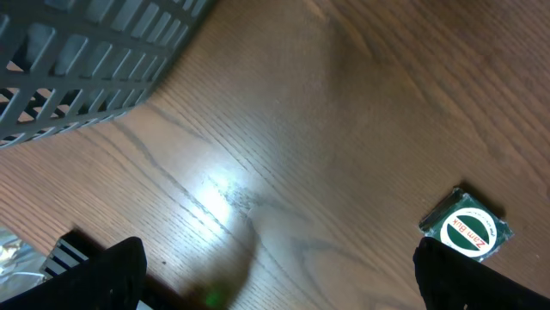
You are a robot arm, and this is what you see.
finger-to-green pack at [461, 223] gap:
28 centimetres.
